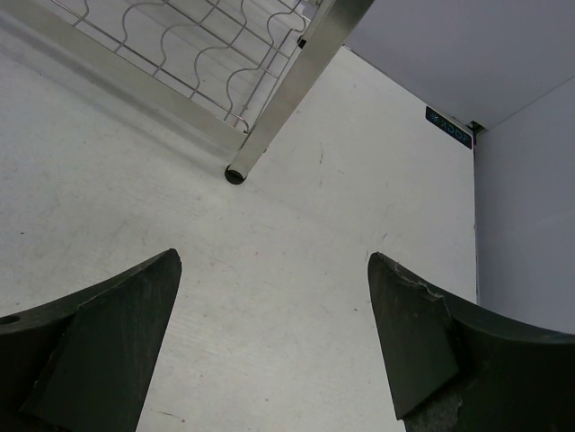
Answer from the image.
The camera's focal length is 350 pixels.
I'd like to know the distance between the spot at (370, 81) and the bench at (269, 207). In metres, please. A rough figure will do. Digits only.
0.31

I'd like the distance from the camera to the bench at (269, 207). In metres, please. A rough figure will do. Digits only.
0.39

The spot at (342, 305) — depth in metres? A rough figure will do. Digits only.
0.38

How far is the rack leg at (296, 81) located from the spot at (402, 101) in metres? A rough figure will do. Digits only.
0.38

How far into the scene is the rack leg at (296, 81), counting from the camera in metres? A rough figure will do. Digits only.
0.26

